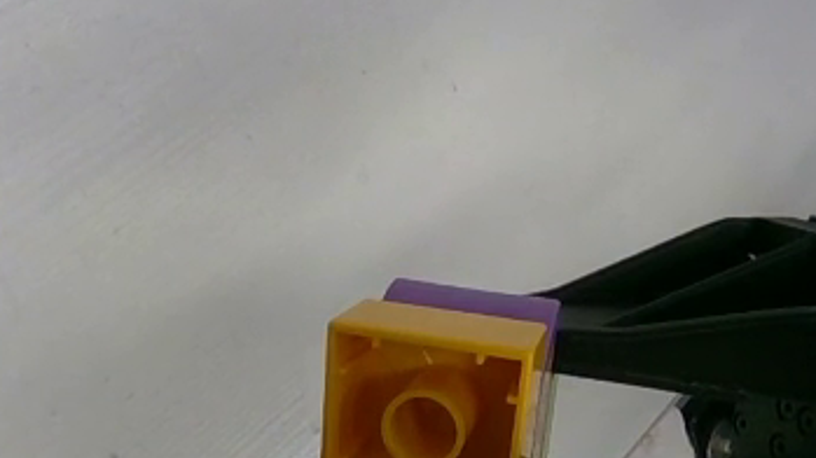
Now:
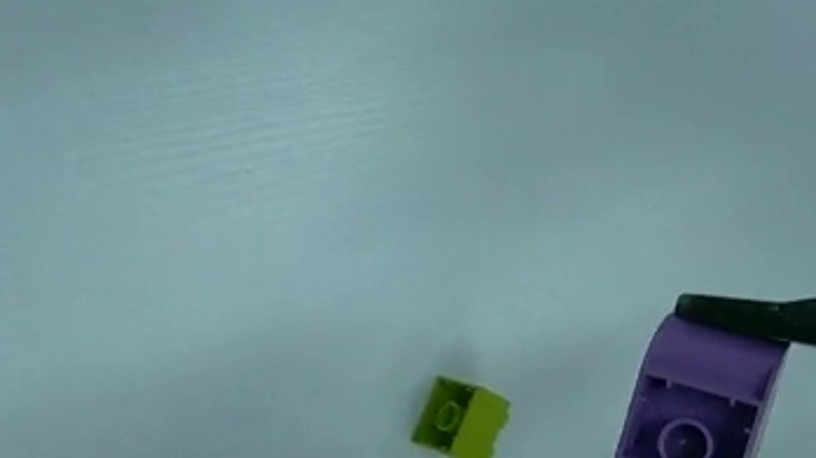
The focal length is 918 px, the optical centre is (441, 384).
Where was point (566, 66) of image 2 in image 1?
out of view
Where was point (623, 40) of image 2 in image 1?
out of view
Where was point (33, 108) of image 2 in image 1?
out of view
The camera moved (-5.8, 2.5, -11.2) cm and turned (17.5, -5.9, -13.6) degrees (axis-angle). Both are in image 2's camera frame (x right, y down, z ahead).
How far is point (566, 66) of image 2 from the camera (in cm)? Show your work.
Match in image 1: out of view, so can't triangulate
Estimated depth ≈ 41.5 cm
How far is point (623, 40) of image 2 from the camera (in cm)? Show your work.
Match in image 1: out of view, so can't triangulate
Estimated depth ≈ 43.2 cm
